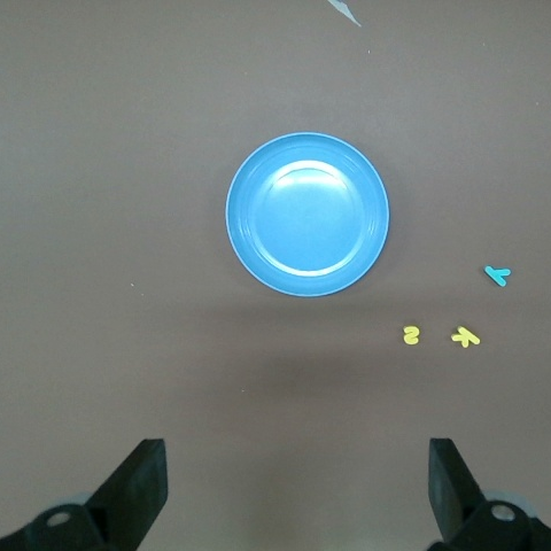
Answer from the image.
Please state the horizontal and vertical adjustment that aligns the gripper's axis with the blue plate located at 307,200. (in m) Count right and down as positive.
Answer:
-0.015, -0.127
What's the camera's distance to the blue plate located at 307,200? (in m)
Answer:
0.553
